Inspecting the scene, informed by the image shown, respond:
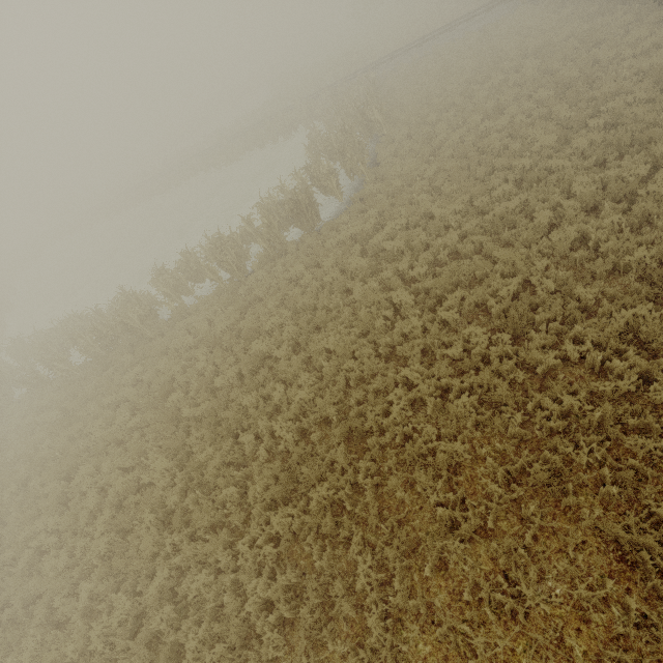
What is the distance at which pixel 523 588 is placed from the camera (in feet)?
14.9

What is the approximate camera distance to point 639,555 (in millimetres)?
4617

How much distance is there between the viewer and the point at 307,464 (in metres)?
7.45

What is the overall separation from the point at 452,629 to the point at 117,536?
849cm

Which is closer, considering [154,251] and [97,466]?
[97,466]

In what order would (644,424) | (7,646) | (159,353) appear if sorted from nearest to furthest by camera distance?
1. (644,424)
2. (7,646)
3. (159,353)

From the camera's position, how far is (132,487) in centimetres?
974

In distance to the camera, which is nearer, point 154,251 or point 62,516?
point 62,516

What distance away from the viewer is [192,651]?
609 cm

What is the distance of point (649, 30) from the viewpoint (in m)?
13.3

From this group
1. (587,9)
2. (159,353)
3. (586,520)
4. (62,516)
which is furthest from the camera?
(587,9)

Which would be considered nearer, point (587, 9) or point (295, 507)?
point (295, 507)

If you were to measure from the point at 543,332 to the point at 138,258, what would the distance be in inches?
1177

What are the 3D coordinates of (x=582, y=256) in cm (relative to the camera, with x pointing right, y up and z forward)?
(609, 182, 803)

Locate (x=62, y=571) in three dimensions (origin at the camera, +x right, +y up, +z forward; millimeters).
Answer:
(-7362, -6567, 9078)

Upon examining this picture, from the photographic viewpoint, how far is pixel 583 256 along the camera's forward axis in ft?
26.4

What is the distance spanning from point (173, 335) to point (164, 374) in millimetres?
2507

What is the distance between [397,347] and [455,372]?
61.7 inches

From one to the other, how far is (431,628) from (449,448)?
275 centimetres

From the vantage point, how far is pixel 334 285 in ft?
37.3

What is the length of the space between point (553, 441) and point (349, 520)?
3.95m

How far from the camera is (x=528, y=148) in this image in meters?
11.6
